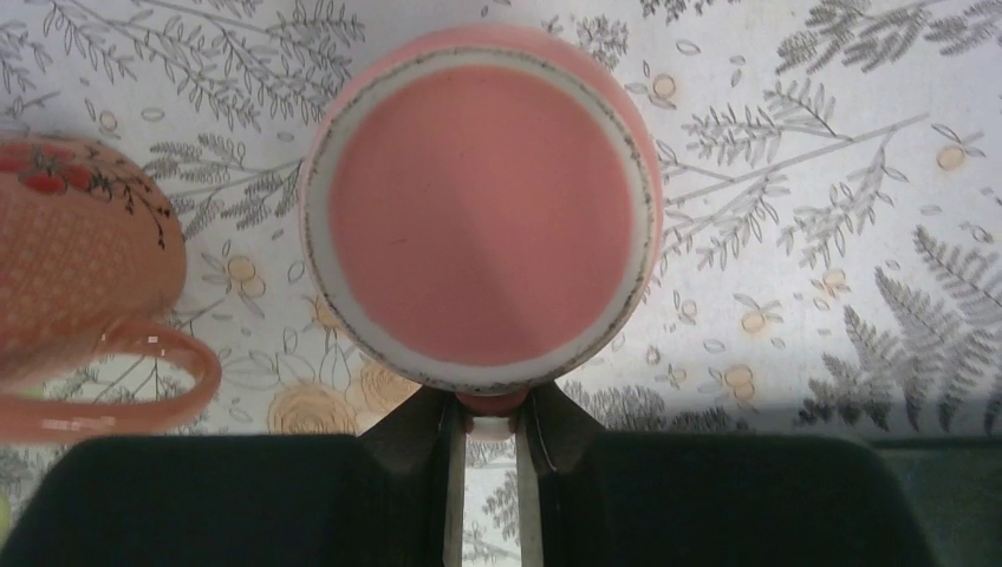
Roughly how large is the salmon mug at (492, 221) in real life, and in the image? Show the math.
Physical span ≈ 5.7 cm
Edge pixels: (385, 57), (583, 361)
Span in the image = √((583 - 385)² + (361 - 57)²) = 363 px
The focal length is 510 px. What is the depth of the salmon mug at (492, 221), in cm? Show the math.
Distance from the camera = focal length · physical span / span in the image = 510 · 5.7 / 363 = 8.0 cm
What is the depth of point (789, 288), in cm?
19.6
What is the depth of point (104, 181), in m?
0.17
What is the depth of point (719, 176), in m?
0.18
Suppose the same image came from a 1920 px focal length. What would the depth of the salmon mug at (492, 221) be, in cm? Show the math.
Distance from the camera = focal length · physical span / span in the image = 1920 · 5.7 / 363 = 30.1 cm
